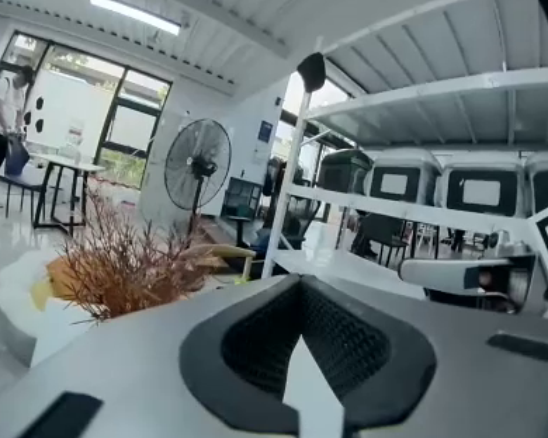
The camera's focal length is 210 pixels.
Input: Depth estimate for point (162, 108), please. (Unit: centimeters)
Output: 348.5 cm
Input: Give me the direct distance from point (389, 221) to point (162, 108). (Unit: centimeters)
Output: 420.6 cm
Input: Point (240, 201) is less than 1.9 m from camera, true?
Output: No
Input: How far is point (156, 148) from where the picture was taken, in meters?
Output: 3.109 m
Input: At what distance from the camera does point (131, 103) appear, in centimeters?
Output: 326.0 cm
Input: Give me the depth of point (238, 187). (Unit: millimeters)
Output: 4192 mm
